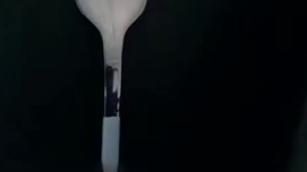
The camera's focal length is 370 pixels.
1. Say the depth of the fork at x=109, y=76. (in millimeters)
100 mm.
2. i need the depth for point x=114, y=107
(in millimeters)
101 mm.
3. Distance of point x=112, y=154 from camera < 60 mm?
No.
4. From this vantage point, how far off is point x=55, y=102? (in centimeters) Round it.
10 cm.
